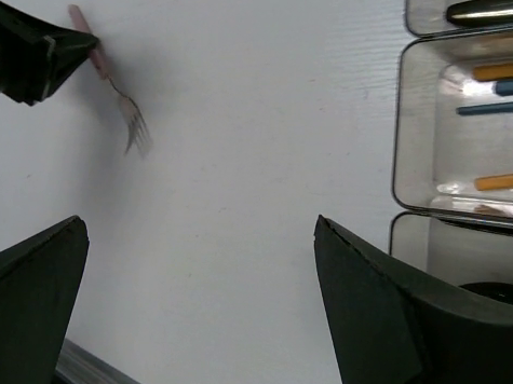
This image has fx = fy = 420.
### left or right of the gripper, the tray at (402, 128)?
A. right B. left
A.

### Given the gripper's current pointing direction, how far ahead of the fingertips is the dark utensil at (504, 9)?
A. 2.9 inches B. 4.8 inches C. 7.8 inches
B.

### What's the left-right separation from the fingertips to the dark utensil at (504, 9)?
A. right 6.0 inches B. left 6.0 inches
A.

